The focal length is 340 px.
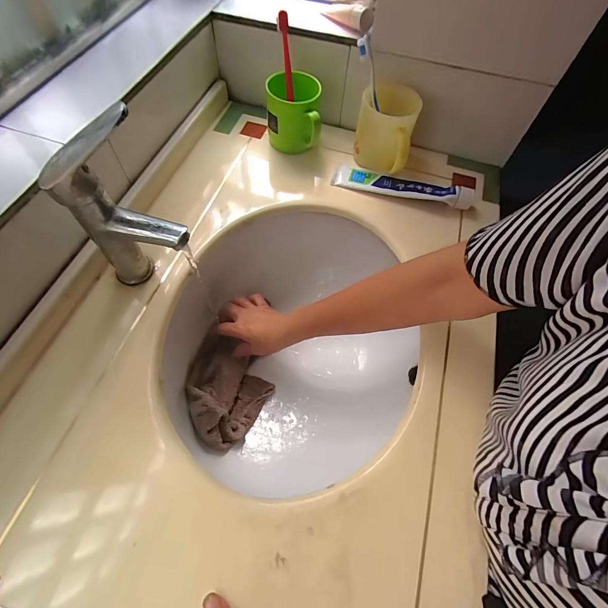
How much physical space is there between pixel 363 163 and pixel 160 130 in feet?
1.301

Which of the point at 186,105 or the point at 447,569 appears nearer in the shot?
the point at 447,569

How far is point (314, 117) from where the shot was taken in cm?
50.2

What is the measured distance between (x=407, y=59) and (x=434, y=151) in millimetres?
157

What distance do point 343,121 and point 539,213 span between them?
1.560 ft

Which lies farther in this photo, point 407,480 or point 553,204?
point 407,480

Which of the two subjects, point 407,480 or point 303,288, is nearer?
point 407,480

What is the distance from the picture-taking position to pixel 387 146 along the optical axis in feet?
1.657

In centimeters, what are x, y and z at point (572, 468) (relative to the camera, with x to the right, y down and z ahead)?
(14.3, 8.7, 17.8)

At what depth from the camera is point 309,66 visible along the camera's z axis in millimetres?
549

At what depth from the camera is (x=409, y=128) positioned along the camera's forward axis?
493 mm

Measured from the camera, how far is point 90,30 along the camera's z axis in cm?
46.3

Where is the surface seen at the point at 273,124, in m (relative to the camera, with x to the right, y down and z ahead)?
(-0.048, -0.284, 0.531)

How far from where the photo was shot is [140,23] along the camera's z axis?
513 millimetres

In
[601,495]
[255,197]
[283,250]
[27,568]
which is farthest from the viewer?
[255,197]

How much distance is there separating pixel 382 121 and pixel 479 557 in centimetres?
53.0

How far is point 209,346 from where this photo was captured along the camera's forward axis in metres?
0.536

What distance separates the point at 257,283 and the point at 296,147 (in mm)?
239

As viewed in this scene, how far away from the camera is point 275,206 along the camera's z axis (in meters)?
0.508

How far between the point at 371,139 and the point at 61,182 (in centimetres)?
41.5

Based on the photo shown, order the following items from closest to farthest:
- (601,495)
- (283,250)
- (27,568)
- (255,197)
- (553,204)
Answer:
1. (601,495)
2. (553,204)
3. (27,568)
4. (283,250)
5. (255,197)

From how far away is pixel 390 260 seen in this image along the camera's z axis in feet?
1.878

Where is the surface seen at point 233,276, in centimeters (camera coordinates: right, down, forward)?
(-12.6, -4.9, 59.9)
